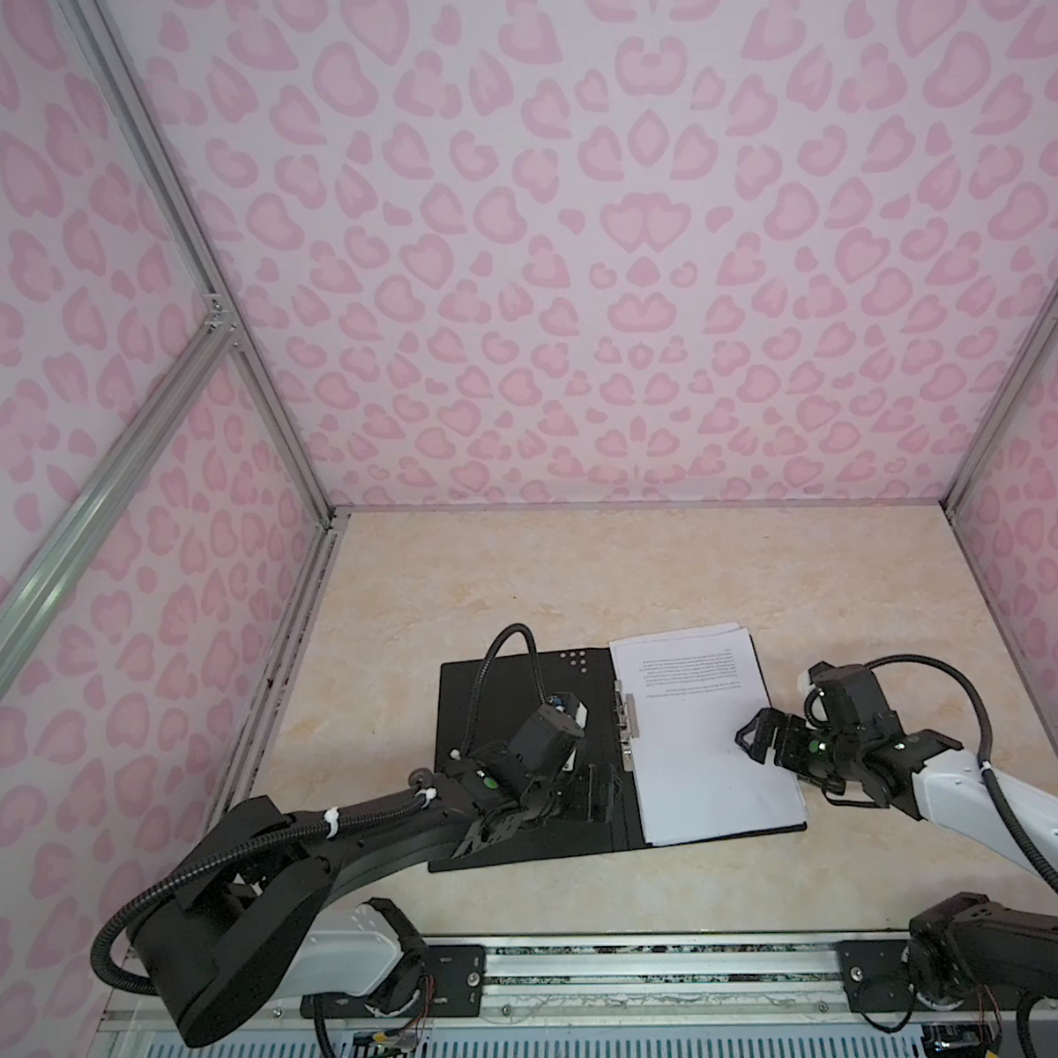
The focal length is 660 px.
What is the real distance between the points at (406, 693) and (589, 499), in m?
0.499
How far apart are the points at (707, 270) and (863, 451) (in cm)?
45.6
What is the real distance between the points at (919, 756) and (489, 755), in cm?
42.6
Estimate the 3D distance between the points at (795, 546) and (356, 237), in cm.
84.8
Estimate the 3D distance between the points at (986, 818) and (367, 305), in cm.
98.3
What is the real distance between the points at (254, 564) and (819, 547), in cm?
96.3
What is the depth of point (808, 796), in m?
0.883
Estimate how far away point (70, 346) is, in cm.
70.9
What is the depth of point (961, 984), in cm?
63.6
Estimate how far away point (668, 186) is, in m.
0.857
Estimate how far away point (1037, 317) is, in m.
0.979
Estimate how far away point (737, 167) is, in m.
0.843
